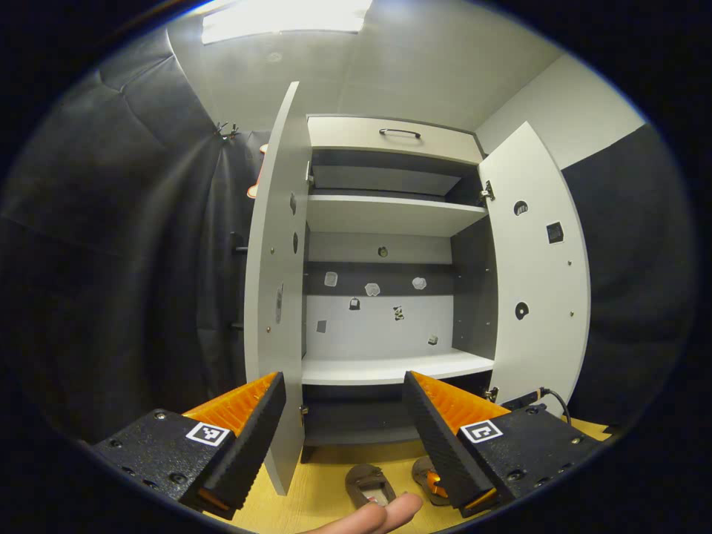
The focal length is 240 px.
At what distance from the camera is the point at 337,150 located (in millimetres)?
531

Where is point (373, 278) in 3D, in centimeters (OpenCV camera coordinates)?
(5.3, 3.9, 71.4)

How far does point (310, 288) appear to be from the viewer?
0.692 m

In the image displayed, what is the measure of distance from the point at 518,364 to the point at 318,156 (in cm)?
72.8

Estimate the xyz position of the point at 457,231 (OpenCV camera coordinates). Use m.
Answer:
(0.326, -0.127, 0.700)

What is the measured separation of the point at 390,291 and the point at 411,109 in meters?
1.884

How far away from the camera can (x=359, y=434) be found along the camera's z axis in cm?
42.3

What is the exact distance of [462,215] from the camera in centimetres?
57.0

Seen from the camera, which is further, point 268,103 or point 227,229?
point 268,103

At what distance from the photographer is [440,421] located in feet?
0.260

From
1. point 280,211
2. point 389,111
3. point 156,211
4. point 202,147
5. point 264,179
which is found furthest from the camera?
point 389,111

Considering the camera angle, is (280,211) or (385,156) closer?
(280,211)

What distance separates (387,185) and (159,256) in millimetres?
730

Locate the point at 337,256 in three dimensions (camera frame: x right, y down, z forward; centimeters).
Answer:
(-5.4, -3.4, 71.3)

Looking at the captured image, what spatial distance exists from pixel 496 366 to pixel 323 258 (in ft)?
1.912

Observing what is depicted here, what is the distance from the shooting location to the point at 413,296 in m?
0.719

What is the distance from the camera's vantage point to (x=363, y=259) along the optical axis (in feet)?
2.359

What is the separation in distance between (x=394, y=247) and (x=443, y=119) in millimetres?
1857

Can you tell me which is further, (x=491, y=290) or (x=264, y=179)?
(x=491, y=290)

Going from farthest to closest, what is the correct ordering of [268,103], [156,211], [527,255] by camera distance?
[268,103], [156,211], [527,255]

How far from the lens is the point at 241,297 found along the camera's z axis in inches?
30.71

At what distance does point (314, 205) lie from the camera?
1.758 ft

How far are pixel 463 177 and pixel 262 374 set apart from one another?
29.28 inches
